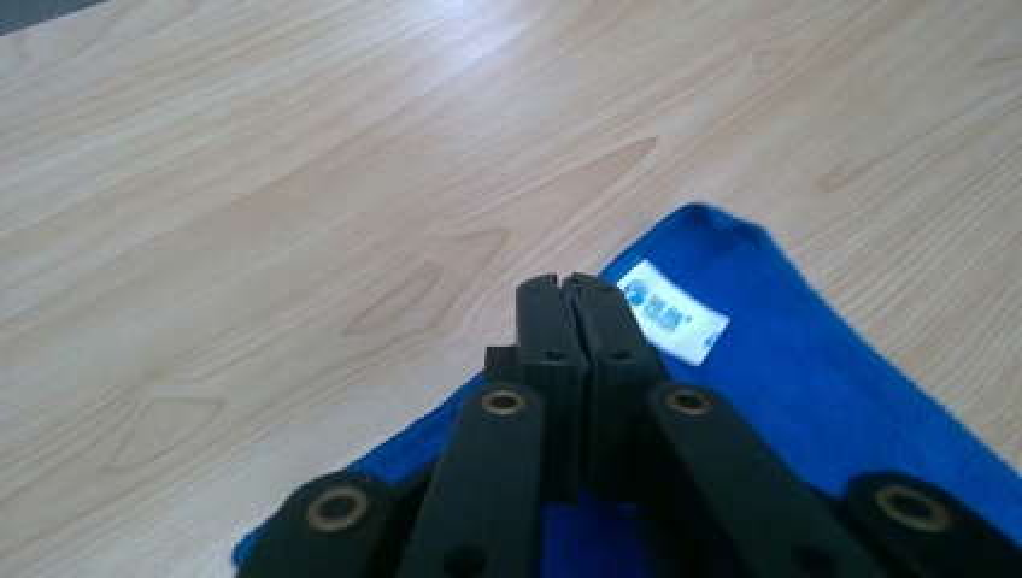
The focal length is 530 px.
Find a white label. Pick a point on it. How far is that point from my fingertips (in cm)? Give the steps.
Where the fingertips would meet: at (556, 323), depth ≈ 11.4 cm
White label: at (678, 314), depth ≈ 16.2 cm
Ahead = object depth - fingertip depth = 16.2 - 11.4 = 4.8 cm
Right of the fingertips ≈ 4.2 cm
Down from the fingertips ≈ 0.0 cm
Distance = √(ahead² + right² + down²) = √(4.8² + 4.2² + 0.0²) = 6.4 cm
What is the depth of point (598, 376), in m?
0.08
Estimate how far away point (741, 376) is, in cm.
15.5
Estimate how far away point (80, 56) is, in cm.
20.3
